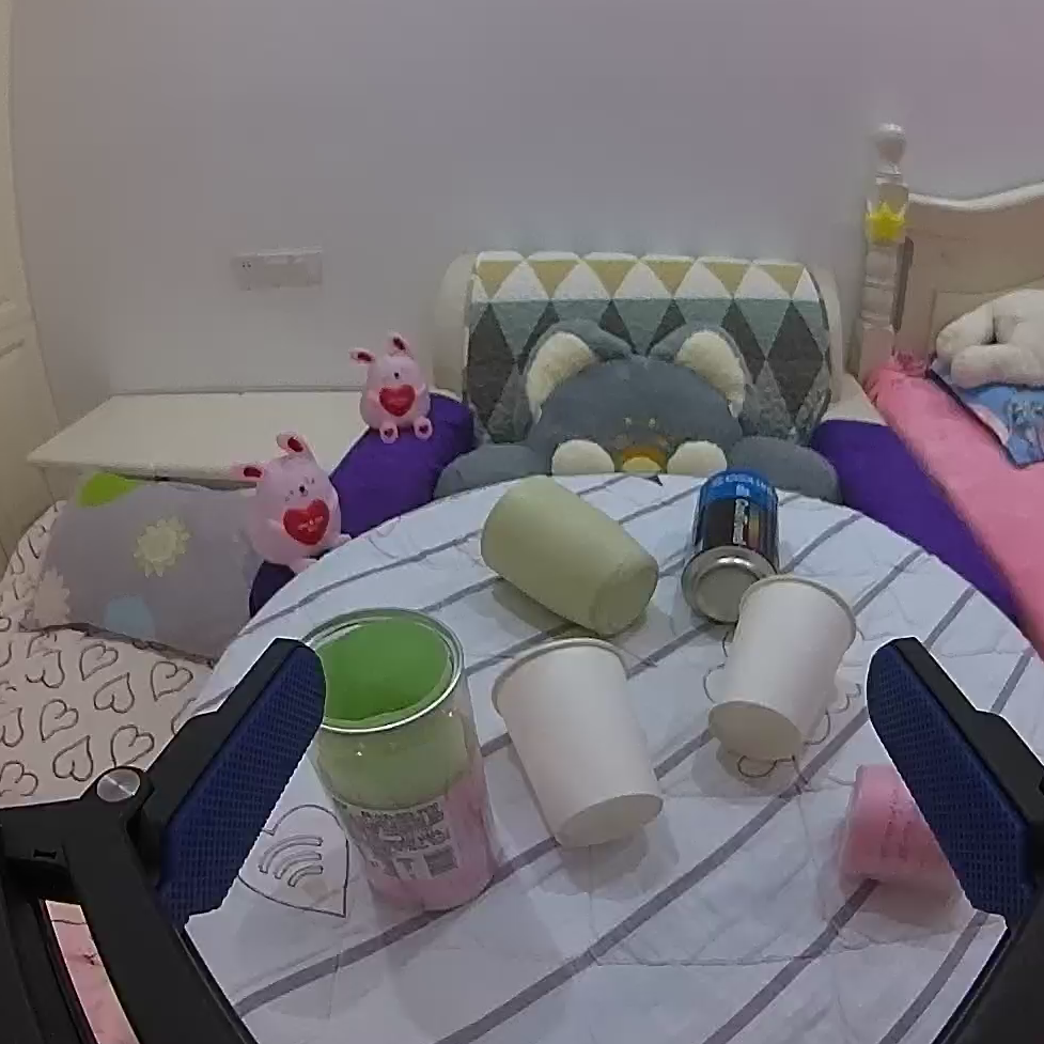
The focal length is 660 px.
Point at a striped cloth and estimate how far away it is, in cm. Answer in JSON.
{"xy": [691, 978], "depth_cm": 21.1}
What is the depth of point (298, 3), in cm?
104.5
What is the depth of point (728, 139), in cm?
114.3
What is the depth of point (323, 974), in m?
0.200
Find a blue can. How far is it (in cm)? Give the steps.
Location: (739, 505)
Edges: (693, 538), (778, 554)
Size in the image = sqrt((778 - 693)^2 + (554 - 538)^2) = 86 px
Actual size ≈ 5.7 cm
Distance from the camera = focal length * actual size / size in the image = 660 * 5.7 / 86 = 43.7 cm
